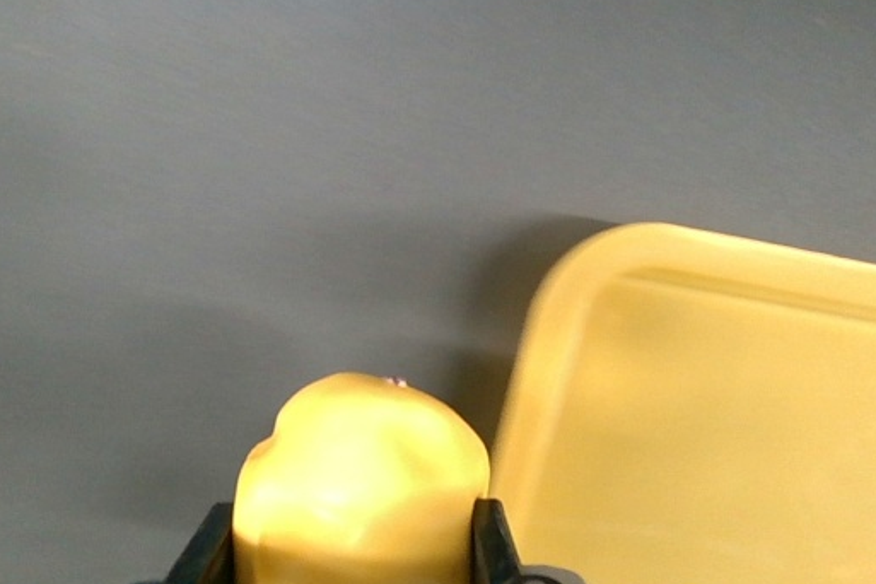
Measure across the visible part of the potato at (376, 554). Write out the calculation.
Physical span ≈ 5.2 cm
Endpoints: (233, 537), (468, 566)
Span in pixels = √((468 - 233)² + (566 - 537)²) = 237 px
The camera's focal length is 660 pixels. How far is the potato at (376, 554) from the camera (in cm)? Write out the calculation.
Distance = focal length × physical span / span in pixels = 660 × 5.2 / 237 = 14.5 cm
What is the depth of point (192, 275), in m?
0.241
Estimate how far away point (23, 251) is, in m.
0.237
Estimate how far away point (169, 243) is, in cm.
23.7
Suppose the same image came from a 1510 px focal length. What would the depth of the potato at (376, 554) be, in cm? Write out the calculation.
Distance = focal length × physical span / span in pixels = 1510 × 5.2 / 237 = 33.1 cm
